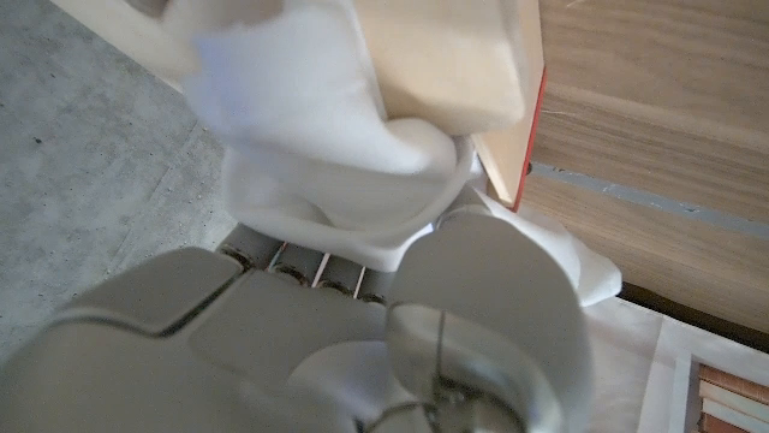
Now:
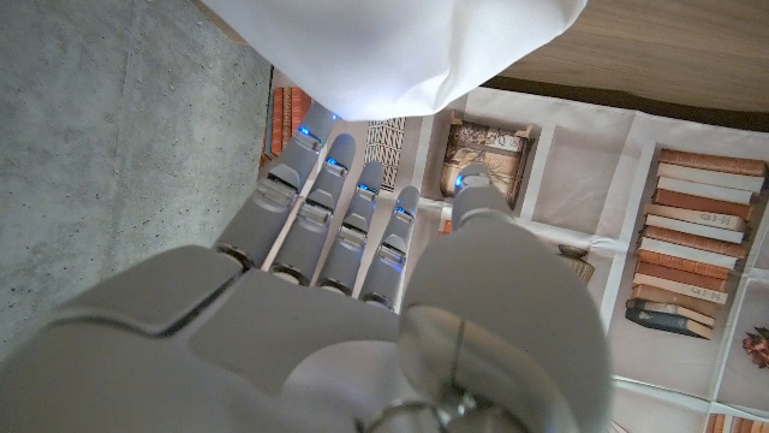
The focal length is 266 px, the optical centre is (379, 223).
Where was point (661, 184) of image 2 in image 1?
[707, 408]
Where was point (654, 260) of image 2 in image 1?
out of view
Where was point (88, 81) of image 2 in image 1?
[119, 188]
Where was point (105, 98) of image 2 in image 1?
[129, 203]
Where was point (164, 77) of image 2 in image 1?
[195, 187]
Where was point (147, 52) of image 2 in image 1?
[187, 167]
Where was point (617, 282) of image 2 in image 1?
out of view
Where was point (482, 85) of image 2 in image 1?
hidden
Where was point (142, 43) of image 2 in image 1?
[186, 160]
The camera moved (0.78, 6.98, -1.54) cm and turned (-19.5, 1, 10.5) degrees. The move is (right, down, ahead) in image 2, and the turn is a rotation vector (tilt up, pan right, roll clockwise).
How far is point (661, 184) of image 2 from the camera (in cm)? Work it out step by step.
Same point in image 1: (707, 408)
Lens distortion: small, but non-square pixels can throw off triangulation
Depth ≈ 41.3 cm
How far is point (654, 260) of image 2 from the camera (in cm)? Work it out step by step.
Same point in image 1: out of view, so can't triangulate
Depth ≈ 42.0 cm
